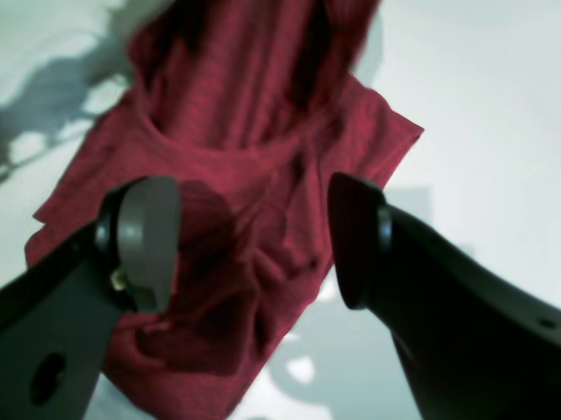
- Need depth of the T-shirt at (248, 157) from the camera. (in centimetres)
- 21.5 centimetres
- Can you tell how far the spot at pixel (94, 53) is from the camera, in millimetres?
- 252 millimetres
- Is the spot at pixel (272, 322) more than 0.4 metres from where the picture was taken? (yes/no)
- no
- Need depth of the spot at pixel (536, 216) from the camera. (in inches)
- 7.6 inches
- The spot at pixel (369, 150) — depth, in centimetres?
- 21.0 centimetres
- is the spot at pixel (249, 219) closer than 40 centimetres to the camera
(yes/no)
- yes
